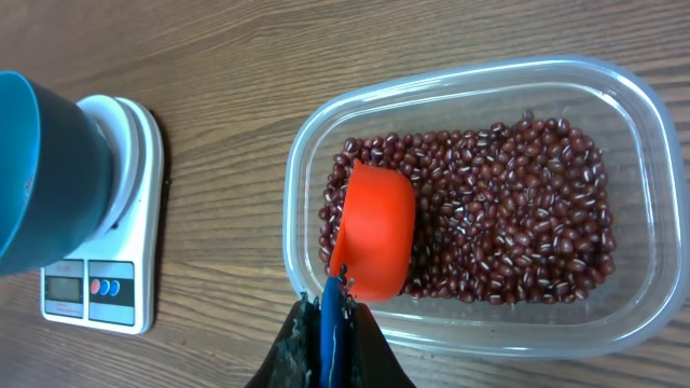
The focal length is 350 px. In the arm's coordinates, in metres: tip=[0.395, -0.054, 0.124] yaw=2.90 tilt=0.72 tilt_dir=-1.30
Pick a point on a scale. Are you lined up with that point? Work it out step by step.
Scale: pixel (109, 259)
Spot straight below the gripper: (419, 290)
Gap right in the picture: about -0.279 m
Gap up in the picture: about 0.014 m
Picture right, in the arm's axes = (cos(yaw), sin(yaw)) = (cos(2.90), sin(2.90)) = (-0.971, 0.239)
Picture up, in the arm's axes = (-sin(yaw), cos(yaw)) = (-0.239, -0.971)
Move = gap right * picture right + gap up * picture up = -0.279 * (-0.971, 0.239) + 0.014 * (-0.239, -0.971) = (0.268, -0.080) m
Target = tip + move = (0.395, -0.054) + (0.268, -0.080) = (0.663, -0.134) m
Length of the move = sqrt(0.268^2 + (-0.080)^2) = 0.280 m
Lined up (within 0.02 m)? 0.280 >= 0.02, so no
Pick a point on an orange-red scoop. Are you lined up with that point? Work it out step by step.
Orange-red scoop: pixel (374, 231)
Spot straight below the gripper: (419, 290)
Gap right in the picture: about -0.006 m
Gap up in the picture: about 0.028 m
Picture right, in the arm's axes = (cos(yaw), sin(yaw)) = (cos(2.90), sin(2.90)) = (-0.971, 0.239)
Picture up, in the arm's axes = (-sin(yaw), cos(yaw)) = (-0.239, -0.971)
Move = gap right * picture right + gap up * picture up = -0.006 * (-0.971, 0.239) + 0.028 * (-0.239, -0.971) = (-0.001, -0.029) m
Target = tip + move = (0.395, -0.054) + (-0.001, -0.029) = (0.394, -0.083) m
Length of the move = sqrt((-0.001)^2 + (-0.029)^2) = 0.029 m
Lined up (within 0.02 m)? 0.029 >= 0.02, so no
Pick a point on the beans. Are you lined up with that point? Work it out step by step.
Beans: pixel (507, 205)
Spot straight below the gripper: (419, 290)
Gap right in the picture: about 0.046 m
Gap up in the picture: about 0.044 m
Picture right, in the arm's axes = (cos(yaw), sin(yaw)) = (cos(2.90), sin(2.90)) = (-0.971, 0.239)
Picture up, in the arm's axes = (-sin(yaw), cos(yaw)) = (-0.239, -0.971)
Move = gap right * picture right + gap up * picture up = 0.046 * (-0.971, 0.239) + 0.044 * (-0.239, -0.971) = (-0.055, -0.032) m
Target = tip + move = (0.395, -0.054) + (-0.055, -0.032) = (0.340, -0.086) m
Length of the move = sqrt((-0.055)^2 + (-0.032)^2) = 0.064 m
Lined up (within 0.02 m)? 0.064 >= 0.02, so no
